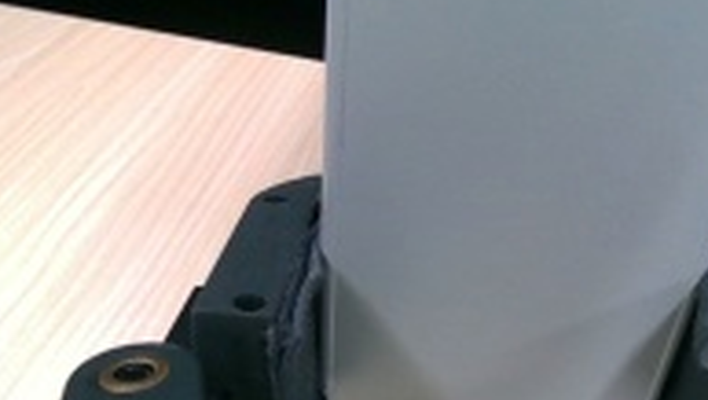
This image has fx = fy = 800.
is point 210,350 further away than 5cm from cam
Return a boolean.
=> True
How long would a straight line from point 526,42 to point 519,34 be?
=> About 0.1cm
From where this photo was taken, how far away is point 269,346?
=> About 7.6cm
